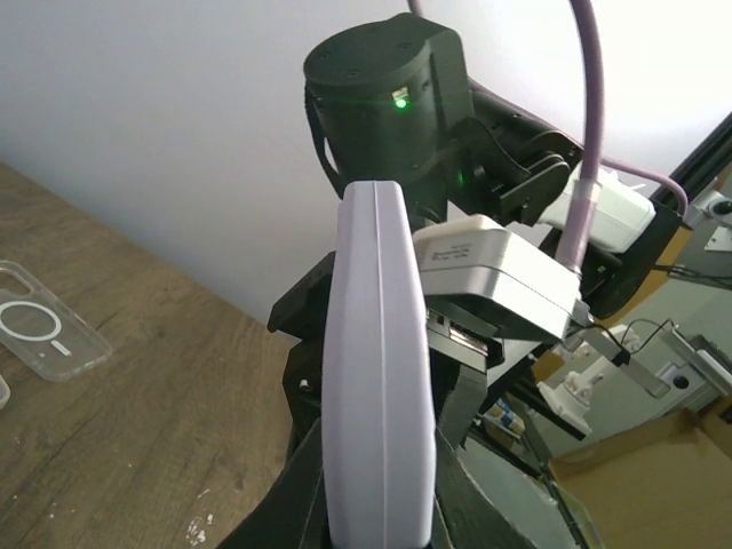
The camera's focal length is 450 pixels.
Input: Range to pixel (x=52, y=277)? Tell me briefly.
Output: Measured from the camera, pixel (x=52, y=277) is 503 millimetres away.
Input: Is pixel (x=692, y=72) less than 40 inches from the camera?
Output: yes
